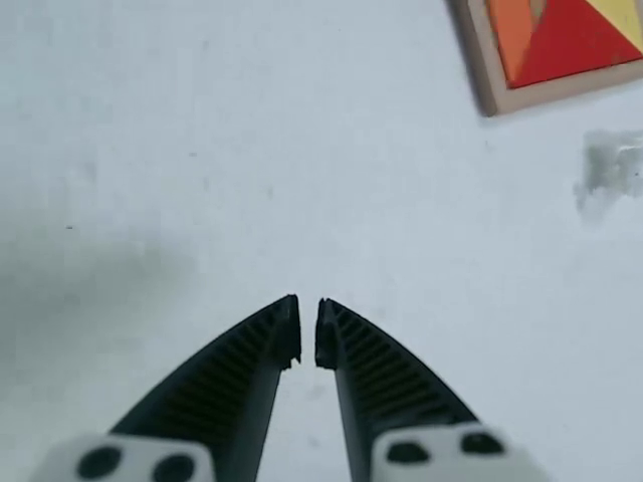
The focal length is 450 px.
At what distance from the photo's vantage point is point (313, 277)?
0.639 ft

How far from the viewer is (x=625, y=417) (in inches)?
10.43

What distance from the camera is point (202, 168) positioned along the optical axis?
0.586 ft

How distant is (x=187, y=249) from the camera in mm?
176

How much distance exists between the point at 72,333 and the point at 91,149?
66 millimetres

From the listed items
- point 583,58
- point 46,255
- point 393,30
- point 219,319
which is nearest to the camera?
point 46,255

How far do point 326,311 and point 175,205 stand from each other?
84 millimetres

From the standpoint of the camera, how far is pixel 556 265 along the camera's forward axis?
0.247m

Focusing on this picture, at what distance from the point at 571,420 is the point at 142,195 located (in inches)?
9.66

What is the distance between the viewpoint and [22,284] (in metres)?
0.156

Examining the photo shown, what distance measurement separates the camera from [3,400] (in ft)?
0.504

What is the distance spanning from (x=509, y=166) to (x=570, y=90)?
0.054 meters

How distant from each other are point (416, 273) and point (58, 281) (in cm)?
14.6

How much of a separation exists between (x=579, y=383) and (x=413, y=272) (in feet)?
0.404

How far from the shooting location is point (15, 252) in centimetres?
15.6

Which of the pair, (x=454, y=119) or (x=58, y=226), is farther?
(x=454, y=119)

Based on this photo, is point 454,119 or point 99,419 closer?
point 99,419

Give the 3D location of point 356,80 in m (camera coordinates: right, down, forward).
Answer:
(0.011, -0.072, 0.204)

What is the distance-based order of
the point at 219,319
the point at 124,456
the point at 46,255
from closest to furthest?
the point at 124,456 → the point at 46,255 → the point at 219,319

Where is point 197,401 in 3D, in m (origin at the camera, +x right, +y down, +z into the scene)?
(-0.027, 0.032, 0.090)

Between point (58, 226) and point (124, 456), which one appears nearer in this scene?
point (124, 456)

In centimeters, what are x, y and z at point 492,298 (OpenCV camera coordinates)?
(8.2, 2.9, 23.0)

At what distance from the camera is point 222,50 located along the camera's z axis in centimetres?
18.3
